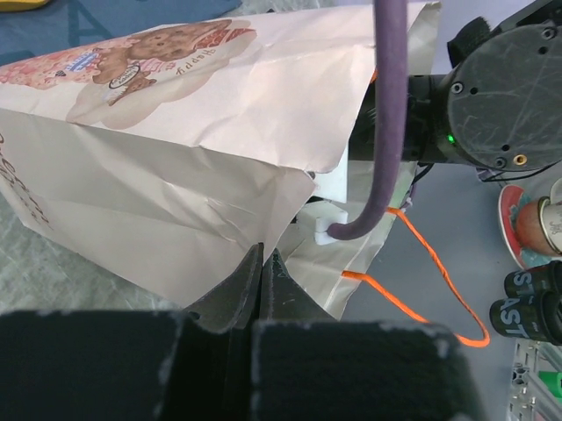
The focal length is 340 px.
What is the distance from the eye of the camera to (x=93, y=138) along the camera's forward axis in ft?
0.530

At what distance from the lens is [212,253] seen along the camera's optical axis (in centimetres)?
17.4

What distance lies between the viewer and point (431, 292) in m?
0.557

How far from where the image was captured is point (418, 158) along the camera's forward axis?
222 millimetres

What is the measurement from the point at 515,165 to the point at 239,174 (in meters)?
0.112

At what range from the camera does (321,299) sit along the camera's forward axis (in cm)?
23.0

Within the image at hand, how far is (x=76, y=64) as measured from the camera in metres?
0.204

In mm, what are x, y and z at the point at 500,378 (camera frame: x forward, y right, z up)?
(592, 384, -289)

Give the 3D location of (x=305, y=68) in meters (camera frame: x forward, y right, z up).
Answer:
(0.133, 0.010, 0.056)

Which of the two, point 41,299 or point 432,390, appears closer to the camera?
point 432,390

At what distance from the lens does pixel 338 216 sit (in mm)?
154

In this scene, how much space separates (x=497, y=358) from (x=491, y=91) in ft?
2.094

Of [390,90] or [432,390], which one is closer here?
[432,390]

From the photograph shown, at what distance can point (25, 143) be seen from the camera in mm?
192

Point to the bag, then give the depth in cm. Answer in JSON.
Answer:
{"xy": [176, 149], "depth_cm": 14.2}

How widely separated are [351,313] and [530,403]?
434mm

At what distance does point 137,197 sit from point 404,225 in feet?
1.578
